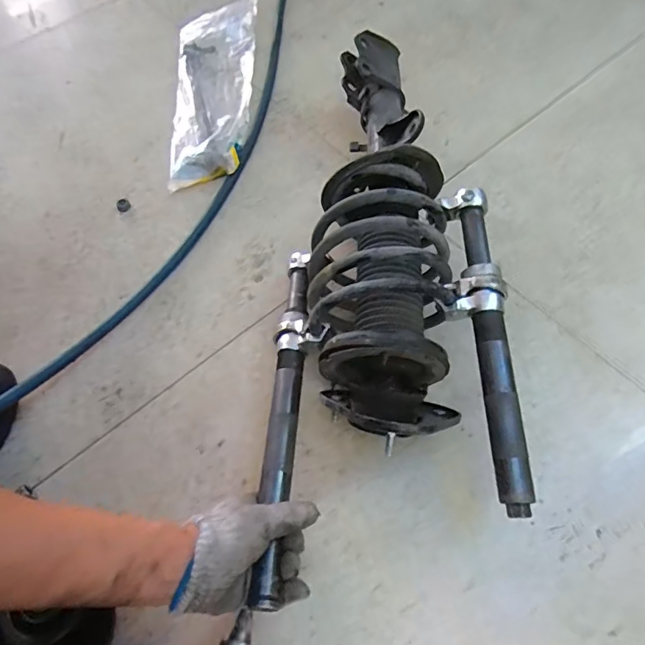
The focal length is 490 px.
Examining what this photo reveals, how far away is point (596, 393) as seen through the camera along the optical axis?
59.8cm

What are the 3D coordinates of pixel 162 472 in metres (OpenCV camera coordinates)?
(-0.180, 0.169, 0.551)

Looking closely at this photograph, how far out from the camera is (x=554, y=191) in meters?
0.743

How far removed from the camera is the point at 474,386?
23.26 inches

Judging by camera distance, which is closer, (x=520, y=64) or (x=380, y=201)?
(x=380, y=201)

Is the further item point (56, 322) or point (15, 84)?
point (15, 84)

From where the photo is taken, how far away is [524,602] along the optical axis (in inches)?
19.43

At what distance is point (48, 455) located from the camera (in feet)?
1.843

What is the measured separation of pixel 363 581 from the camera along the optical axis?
19.78 inches

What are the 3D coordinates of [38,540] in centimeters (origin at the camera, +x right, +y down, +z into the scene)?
(-18.9, 14.5, 32.2)

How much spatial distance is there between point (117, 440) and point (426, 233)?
1.382 ft

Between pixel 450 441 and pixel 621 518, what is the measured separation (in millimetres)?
185

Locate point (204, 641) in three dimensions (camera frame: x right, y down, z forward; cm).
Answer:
(-11.5, 31.0, 48.0)

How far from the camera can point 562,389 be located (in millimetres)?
600

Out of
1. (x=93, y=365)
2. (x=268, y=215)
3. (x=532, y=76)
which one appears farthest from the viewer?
(x=532, y=76)

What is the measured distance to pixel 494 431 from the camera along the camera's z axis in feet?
1.553

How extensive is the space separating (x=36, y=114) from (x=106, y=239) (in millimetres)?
335

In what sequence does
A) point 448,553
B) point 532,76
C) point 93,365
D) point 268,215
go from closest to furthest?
point 448,553, point 93,365, point 268,215, point 532,76

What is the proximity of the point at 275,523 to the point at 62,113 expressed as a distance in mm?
794

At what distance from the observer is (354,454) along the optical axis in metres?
0.565

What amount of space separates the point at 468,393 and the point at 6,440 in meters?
0.550

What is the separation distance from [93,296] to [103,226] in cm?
13.1

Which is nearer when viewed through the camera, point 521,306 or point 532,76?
point 521,306
